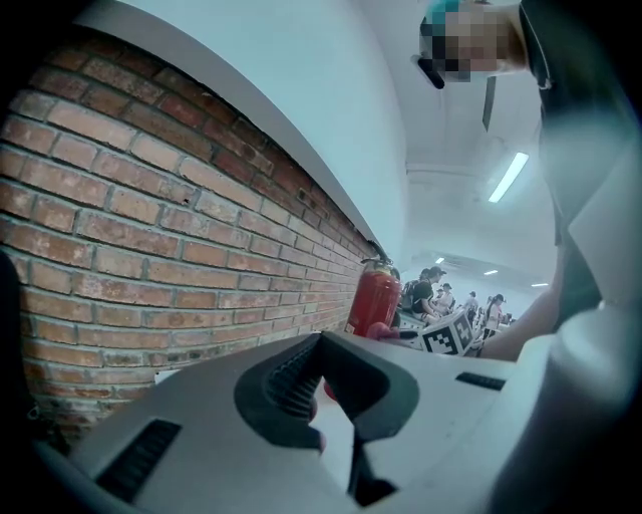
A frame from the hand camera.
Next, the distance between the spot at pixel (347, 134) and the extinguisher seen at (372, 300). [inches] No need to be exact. roughly 23 inches
